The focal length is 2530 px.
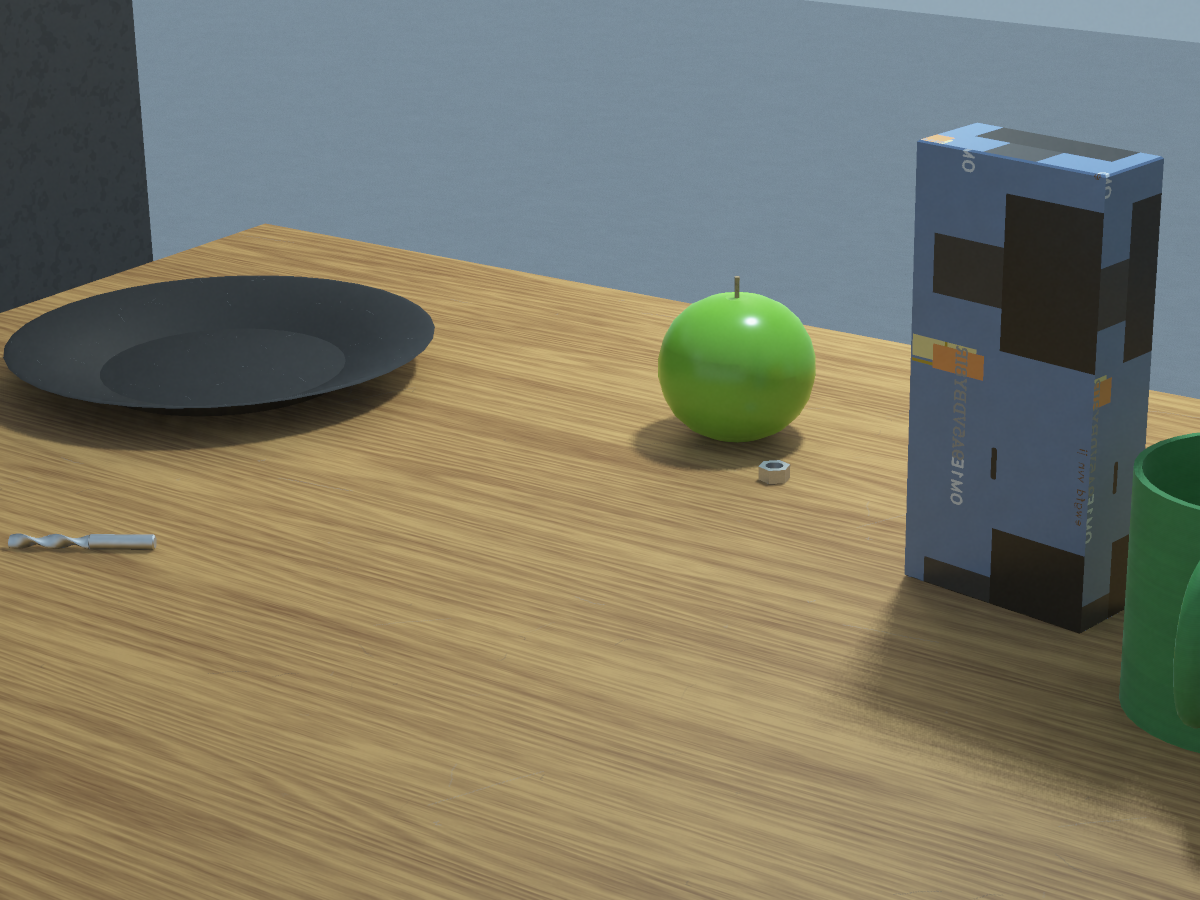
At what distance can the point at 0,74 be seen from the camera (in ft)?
5.03

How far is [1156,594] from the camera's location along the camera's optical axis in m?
0.90

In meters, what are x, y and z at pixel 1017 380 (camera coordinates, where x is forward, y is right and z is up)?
(0.984, 0.163, 0.027)

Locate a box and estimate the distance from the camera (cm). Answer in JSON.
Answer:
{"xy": [1029, 367], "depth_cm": 97.8}

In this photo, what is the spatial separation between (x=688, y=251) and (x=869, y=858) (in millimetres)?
3298

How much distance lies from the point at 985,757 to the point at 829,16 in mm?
5178

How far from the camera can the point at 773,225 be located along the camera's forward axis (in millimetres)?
4239

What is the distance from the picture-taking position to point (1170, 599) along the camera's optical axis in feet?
2.92

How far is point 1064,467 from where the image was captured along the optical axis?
979 millimetres

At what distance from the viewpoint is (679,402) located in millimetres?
1185

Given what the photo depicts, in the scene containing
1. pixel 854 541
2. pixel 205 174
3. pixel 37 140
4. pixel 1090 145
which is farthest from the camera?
pixel 205 174

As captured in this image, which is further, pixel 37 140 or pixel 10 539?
pixel 37 140

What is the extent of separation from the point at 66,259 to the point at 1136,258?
848 mm

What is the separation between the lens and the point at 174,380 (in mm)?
1291

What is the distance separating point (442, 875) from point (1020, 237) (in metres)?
0.34

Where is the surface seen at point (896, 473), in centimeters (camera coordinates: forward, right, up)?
(116.4, 13.7, -1.1)

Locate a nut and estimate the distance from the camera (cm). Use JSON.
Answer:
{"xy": [774, 472], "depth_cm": 115.1}

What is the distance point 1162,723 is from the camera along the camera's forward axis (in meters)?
0.91

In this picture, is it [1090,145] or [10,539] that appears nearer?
[1090,145]
